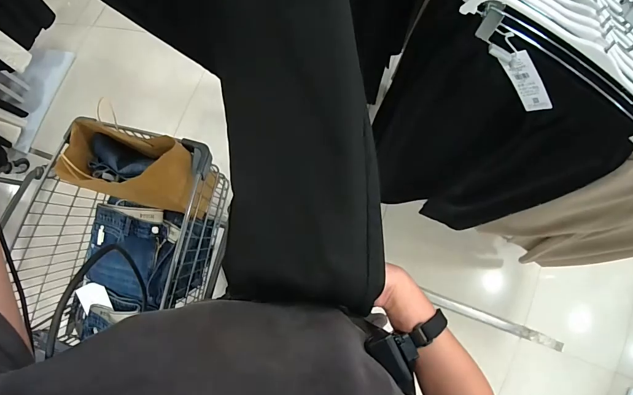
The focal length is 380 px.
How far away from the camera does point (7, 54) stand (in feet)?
3.736

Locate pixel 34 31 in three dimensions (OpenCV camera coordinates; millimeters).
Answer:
(-1252, -837, 1266)

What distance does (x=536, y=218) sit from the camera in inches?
43.06

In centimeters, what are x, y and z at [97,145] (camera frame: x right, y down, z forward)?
(-49.5, -13.4, 75.6)

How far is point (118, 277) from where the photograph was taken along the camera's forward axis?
84.0 cm

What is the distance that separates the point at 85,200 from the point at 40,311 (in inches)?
13.34

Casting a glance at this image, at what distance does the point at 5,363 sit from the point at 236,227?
0.991ft

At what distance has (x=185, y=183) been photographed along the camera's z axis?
766 millimetres

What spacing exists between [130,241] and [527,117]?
894 millimetres

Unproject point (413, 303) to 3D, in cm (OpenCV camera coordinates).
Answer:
(11.7, 12.1, 41.9)

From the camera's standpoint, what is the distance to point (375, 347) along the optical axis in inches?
15.28

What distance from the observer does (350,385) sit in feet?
0.914

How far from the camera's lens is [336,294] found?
1.293 feet

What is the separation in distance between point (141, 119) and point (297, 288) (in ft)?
5.283

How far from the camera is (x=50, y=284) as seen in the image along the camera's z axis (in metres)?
0.800

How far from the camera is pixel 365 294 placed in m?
0.402

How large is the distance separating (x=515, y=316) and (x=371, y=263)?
1.651m
